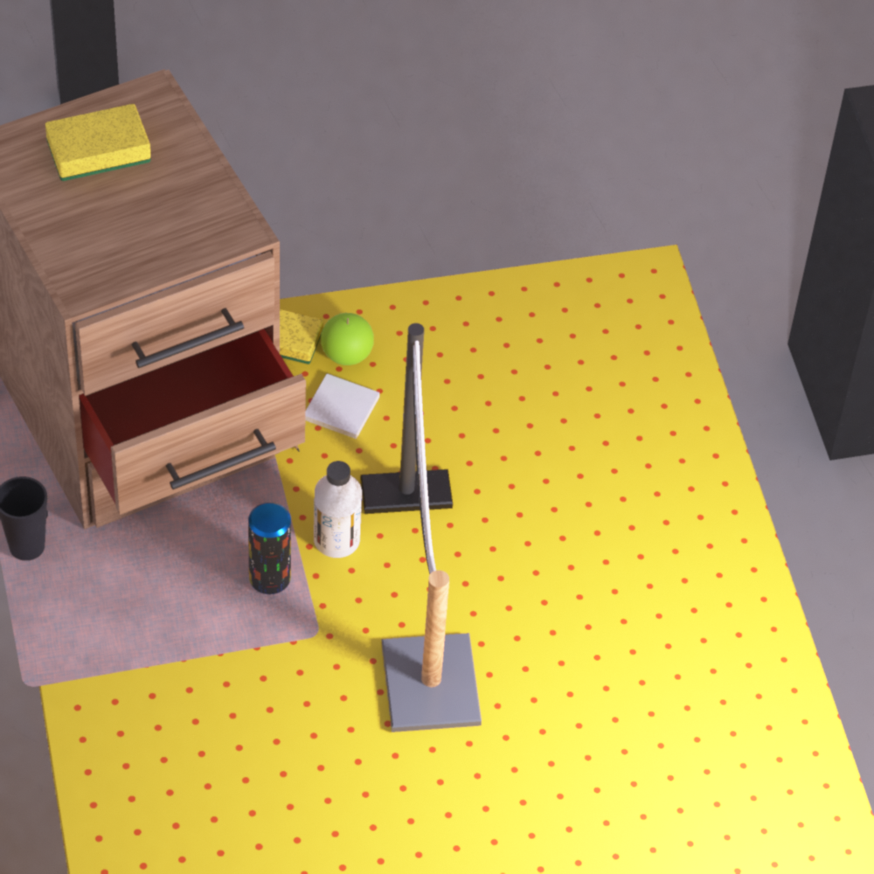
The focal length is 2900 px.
depth of pixel <433, 715>	3.55 metres
estimated 3D distance, the can located at <269, 548> to the bottle located at <337, 511>	0.10 metres
range to the can located at <269, 548>	3.58 metres
depth at pixel <435, 689>	3.58 metres
